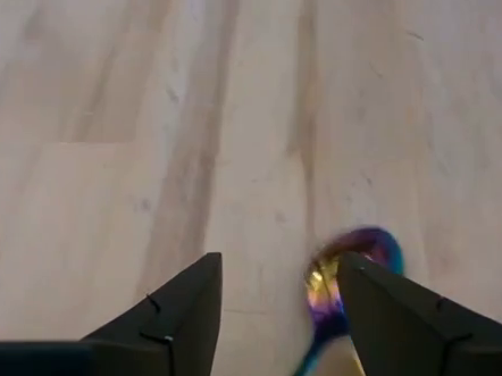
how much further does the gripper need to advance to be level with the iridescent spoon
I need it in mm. 43 millimetres.
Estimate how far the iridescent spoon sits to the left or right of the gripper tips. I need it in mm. Right by 42 millimetres.
